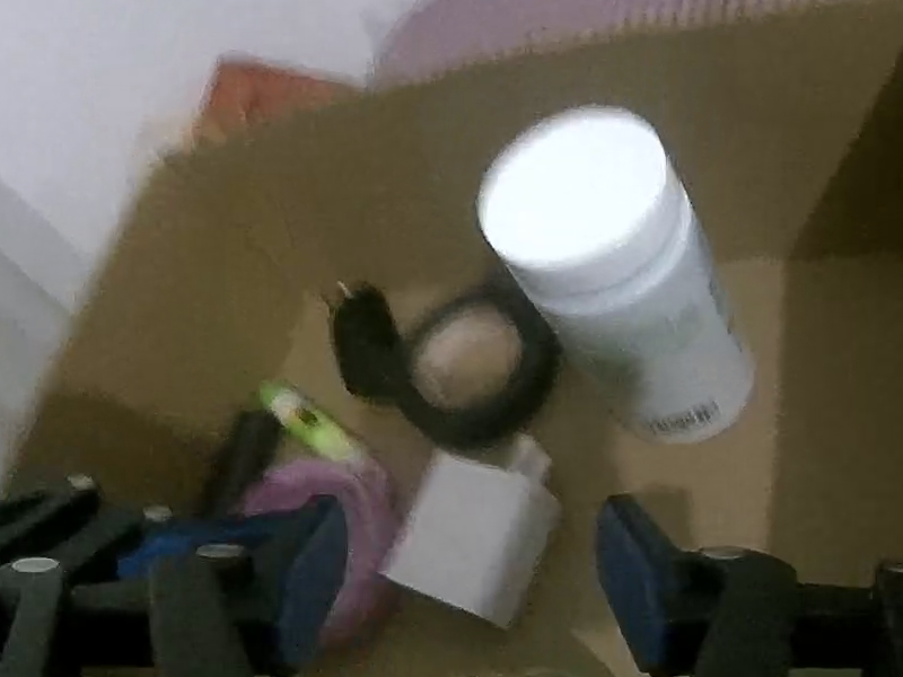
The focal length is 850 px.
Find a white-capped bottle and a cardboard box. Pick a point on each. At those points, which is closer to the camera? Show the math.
White-capped bottle: pixel (582, 208), depth ≈ 20.1 cm
Cardboard box: pixel (827, 135), depth ≈ 23.1 cm
Comparison: 20.1 < 23.1
Closer: white-capped bottle
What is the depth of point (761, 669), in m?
0.07
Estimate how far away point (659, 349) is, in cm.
22.0
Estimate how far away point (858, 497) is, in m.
0.23
